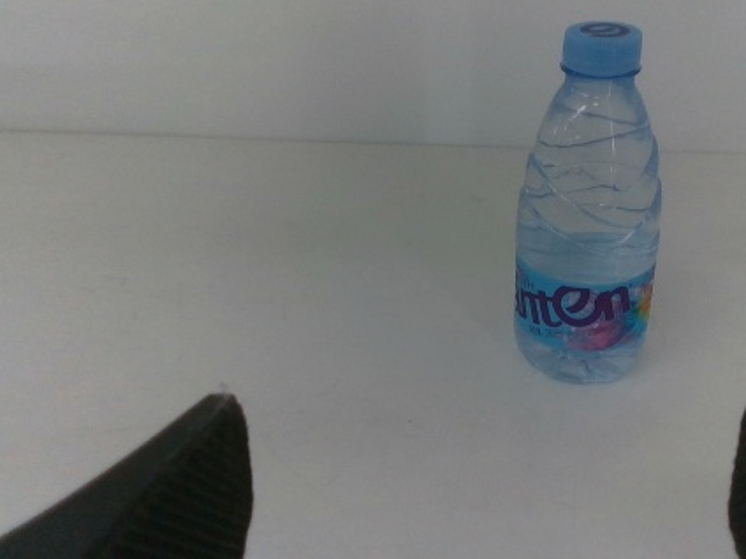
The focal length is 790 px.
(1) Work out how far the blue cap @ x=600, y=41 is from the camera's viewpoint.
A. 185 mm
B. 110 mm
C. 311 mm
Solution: C
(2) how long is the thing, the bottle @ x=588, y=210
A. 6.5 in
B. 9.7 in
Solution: A
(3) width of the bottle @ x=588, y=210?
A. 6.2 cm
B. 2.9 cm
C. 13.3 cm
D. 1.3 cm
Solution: A
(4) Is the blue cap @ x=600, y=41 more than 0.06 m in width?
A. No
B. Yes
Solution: A
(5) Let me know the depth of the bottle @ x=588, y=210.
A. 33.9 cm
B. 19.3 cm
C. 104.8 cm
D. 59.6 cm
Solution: A
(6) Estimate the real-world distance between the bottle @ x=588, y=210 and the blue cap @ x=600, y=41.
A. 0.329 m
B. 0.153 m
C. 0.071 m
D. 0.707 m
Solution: C
